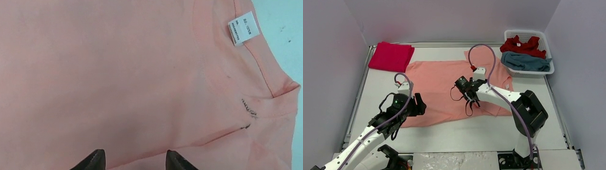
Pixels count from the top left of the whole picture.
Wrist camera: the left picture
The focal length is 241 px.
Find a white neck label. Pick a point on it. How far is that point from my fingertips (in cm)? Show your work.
Where the fingertips would meet: at (134, 155), depth ≈ 14.9 cm
White neck label: at (243, 28), depth ≈ 23.9 cm
Forward = object depth − fingertip depth = 23.9 − 14.9 = 9.0 cm
Right of the fingertips ≈ 10.9 cm
Down from the fingertips ≈ -11.5 cm
Straight-line distance = √(forward² + right² + down²) = √(9.0² + 10.9² + (-11.5)²) = 18.2 cm
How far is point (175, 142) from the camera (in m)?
0.230
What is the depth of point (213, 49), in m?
0.243
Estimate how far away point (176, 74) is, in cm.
23.5
